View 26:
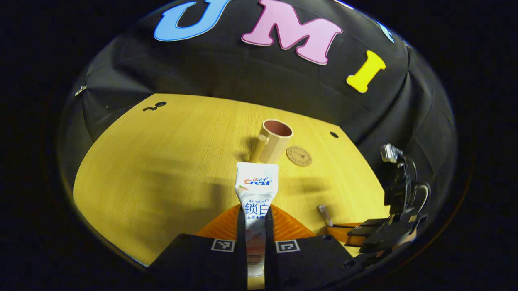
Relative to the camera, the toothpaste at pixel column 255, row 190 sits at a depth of 12.0 centimetres.
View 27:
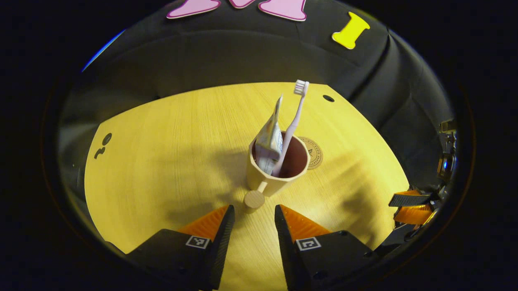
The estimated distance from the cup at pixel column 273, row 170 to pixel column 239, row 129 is 17.3 centimetres.
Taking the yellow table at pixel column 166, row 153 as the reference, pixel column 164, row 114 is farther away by 6.6 centimetres.
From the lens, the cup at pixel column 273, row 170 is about 14.9 centimetres away.
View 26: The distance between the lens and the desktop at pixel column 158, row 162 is 24.0 centimetres.
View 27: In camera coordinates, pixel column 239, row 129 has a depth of 29.3 centimetres.
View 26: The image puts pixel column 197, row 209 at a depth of 19.4 centimetres.
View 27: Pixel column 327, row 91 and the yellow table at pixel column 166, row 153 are 67.7 centimetres apart.
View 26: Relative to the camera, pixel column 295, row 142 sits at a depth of 44.7 centimetres.
